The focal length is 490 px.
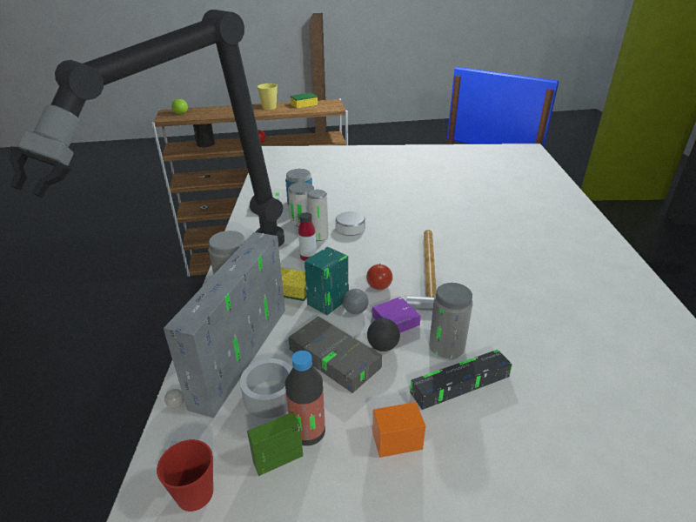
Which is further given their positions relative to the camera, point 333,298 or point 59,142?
point 333,298

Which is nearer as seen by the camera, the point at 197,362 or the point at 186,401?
the point at 197,362

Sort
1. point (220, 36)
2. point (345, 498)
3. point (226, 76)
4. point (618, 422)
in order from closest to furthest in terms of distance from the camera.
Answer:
point (345, 498) < point (618, 422) < point (220, 36) < point (226, 76)

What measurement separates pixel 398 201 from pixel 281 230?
1.359 feet

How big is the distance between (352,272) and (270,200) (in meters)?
0.279

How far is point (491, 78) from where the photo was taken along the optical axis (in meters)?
1.985

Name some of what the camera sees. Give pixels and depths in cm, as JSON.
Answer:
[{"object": "ball", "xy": [355, 301], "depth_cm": 106.0}, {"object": "box", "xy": [459, 378], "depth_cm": 89.0}, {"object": "can", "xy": [318, 212], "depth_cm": 130.0}]

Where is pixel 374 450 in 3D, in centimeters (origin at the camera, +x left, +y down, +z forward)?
(-4.4, 31.1, 81.0)

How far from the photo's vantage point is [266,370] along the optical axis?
3.016 ft

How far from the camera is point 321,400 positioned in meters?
0.781

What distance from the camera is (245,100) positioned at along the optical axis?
1.091 metres

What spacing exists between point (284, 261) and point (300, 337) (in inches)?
13.22

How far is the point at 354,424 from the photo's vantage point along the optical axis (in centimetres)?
85.2

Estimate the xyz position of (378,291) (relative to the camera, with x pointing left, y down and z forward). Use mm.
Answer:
(-73, 71, 1165)

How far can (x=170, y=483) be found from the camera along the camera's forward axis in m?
0.729

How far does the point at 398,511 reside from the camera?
0.724 m

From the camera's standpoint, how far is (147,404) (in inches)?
65.92

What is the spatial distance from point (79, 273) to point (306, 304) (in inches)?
65.72
